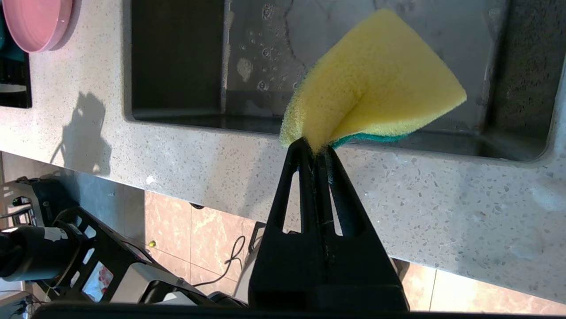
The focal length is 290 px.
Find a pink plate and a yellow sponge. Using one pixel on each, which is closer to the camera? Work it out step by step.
Pink plate: at (36, 17), depth: about 51.4 cm
Yellow sponge: at (380, 87), depth: about 12.8 cm
Depths: 12.8 < 51.4
Closer to the camera: yellow sponge
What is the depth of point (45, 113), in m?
0.544
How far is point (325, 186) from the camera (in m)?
0.099
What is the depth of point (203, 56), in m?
0.542
